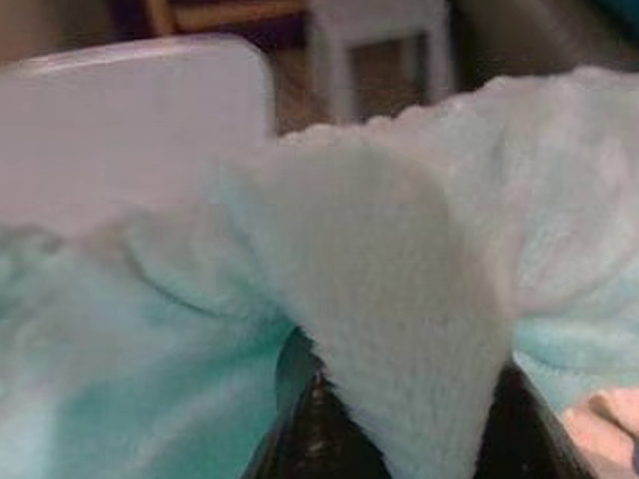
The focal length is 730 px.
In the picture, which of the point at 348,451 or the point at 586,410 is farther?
the point at 586,410

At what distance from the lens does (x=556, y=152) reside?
0.106 metres

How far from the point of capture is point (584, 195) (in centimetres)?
10.3

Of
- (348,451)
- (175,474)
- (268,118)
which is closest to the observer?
(348,451)

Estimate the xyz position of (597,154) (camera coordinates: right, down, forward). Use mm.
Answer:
(41, -12, 108)

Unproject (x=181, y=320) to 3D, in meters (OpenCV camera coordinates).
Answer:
(-0.020, 0.012, 0.106)

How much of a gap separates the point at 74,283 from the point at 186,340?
1.20 inches

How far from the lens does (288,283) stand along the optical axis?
7.5 cm

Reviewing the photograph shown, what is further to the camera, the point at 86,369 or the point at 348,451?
the point at 86,369

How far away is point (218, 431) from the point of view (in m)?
0.097

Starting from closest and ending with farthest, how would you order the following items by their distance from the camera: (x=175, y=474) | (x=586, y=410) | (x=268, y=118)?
(x=175, y=474), (x=586, y=410), (x=268, y=118)

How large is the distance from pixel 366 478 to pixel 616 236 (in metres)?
0.061

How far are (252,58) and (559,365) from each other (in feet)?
2.059

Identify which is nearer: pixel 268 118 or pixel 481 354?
pixel 481 354

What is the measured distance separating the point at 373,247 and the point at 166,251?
0.139 feet

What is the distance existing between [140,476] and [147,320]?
24 millimetres

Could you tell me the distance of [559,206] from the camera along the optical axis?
0.101 metres

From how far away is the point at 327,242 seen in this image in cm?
7.7

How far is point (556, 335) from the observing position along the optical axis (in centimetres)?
10.5

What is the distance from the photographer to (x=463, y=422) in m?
0.064

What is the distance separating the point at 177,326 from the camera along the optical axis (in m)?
0.105

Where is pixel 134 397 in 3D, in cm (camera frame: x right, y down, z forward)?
(-2.5, 2.2, 10.0)

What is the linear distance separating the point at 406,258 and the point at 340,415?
0.019 m
